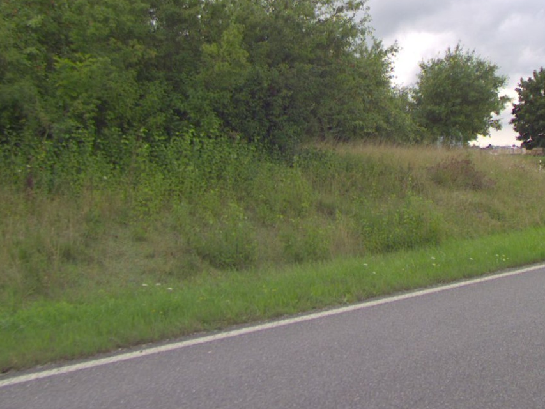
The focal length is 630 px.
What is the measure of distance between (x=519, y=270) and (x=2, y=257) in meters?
7.09

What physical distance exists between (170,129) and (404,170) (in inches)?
258

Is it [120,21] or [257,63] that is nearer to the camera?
[120,21]

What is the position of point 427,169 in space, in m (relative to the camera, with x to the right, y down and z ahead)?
(4.38, -0.97, 17.81)

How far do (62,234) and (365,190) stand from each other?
332 inches

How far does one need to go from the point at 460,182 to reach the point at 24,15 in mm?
12506

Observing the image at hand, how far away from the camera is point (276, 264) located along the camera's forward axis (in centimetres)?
1050

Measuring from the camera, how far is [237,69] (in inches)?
545

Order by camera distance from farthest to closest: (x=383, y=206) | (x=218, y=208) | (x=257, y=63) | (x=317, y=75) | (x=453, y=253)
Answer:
(x=317, y=75) → (x=257, y=63) → (x=383, y=206) → (x=218, y=208) → (x=453, y=253)

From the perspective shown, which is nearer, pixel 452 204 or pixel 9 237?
pixel 9 237

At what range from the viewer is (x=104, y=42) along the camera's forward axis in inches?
524

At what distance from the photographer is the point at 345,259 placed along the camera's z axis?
11133mm

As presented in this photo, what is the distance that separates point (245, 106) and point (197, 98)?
2.00 m

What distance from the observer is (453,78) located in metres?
35.9

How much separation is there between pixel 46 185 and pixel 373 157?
38.3ft

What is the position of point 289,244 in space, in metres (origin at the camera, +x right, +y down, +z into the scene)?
(0.29, 0.64, 10.86)

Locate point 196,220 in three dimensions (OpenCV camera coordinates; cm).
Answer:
(-136, 27, 1147)

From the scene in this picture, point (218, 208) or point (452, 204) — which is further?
point (452, 204)

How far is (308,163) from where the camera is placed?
1621 cm

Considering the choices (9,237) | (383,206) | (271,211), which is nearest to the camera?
(9,237)

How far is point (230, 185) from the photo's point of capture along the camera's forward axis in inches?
523

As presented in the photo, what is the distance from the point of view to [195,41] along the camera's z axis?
15.0 m

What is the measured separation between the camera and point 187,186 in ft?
41.0
